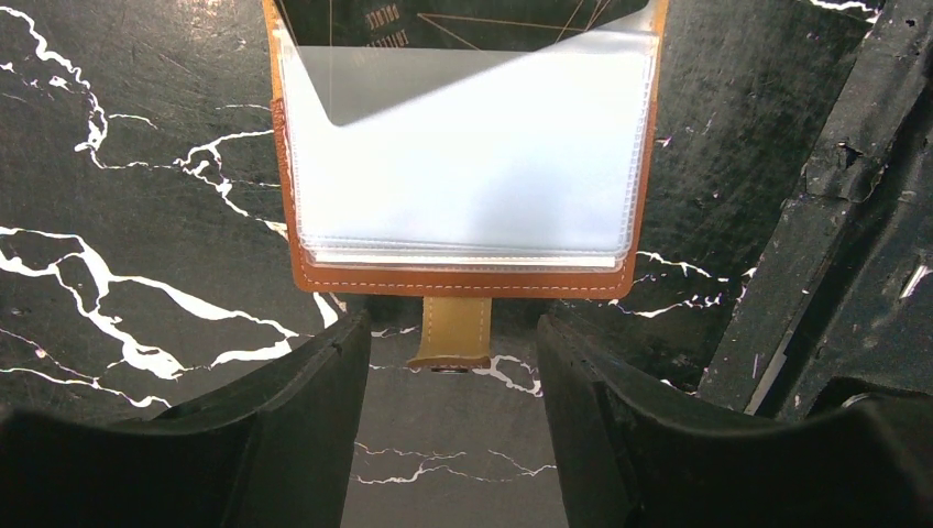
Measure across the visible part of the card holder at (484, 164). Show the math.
Physical size ≈ 10.2 cm
Edges: (276, 149), (650, 149)
Size in the image = 650 - 276 = 374 px
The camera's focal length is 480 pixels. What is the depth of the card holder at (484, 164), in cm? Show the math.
Distance = focal length × physical size / size in the image = 480 × 10.2 / 374 = 13.1 cm
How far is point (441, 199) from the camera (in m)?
0.130
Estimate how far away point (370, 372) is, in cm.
16.2
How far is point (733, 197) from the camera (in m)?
0.141
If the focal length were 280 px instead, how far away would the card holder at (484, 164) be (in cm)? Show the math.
Distance = focal length × physical size / size in the image = 280 × 10.2 / 374 = 7.6 cm
